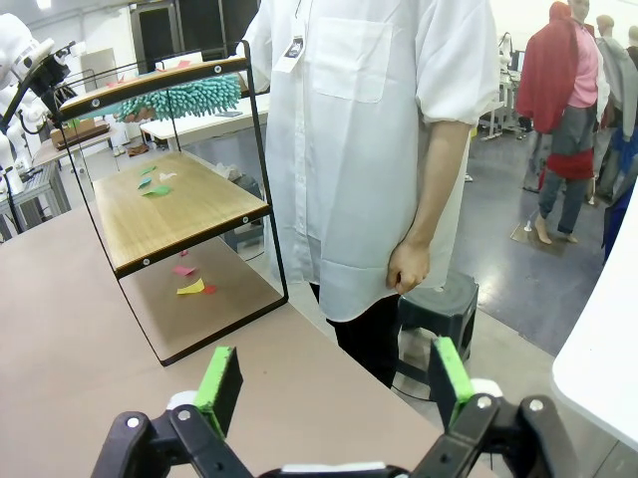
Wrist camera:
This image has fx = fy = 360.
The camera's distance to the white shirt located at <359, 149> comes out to 517 millimeters.
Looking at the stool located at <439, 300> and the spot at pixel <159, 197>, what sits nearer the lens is the spot at pixel <159, 197>.
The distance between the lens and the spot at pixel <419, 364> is 1262 millimeters.
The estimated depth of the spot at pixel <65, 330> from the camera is 495 millimeters.
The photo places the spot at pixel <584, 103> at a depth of 1480 millimeters.
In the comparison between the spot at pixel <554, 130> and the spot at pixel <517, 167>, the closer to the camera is the spot at pixel <554, 130>.
